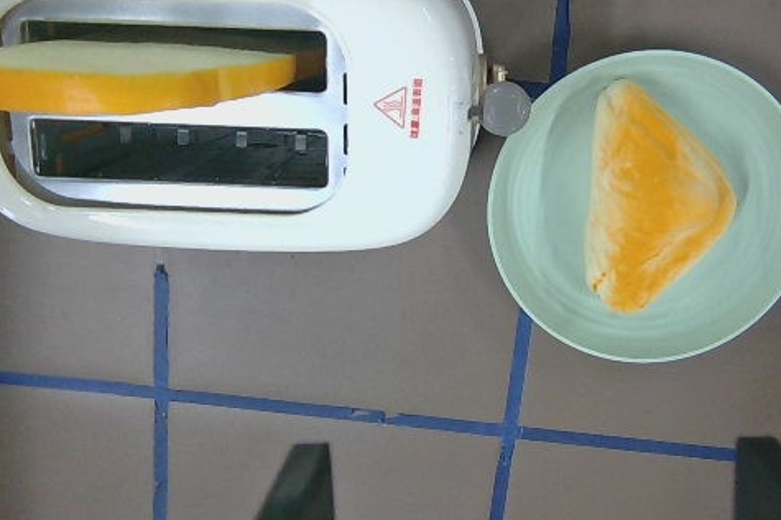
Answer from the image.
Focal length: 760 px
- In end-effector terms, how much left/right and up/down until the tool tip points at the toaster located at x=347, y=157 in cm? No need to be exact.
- 7 centimetres left, 6 centimetres up
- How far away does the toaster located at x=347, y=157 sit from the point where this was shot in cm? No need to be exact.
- 33 centimetres
